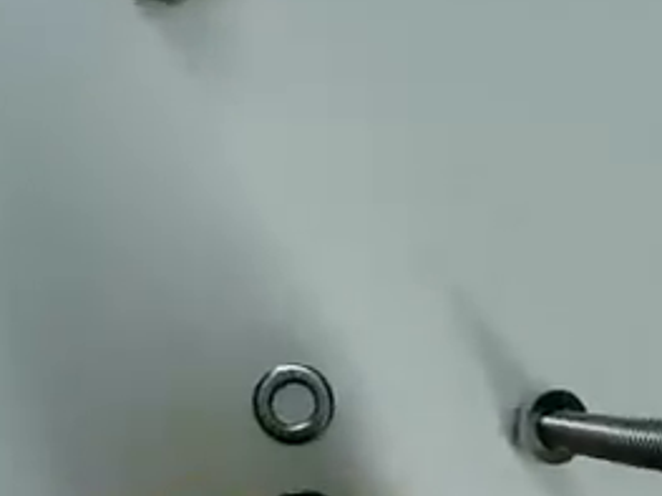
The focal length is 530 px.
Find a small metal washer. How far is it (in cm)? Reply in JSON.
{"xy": [288, 373], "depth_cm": 12.9}
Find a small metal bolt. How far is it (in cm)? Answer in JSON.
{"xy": [557, 429], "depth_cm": 10.9}
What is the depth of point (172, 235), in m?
0.135
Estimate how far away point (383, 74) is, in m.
0.144
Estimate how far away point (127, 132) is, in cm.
14.1
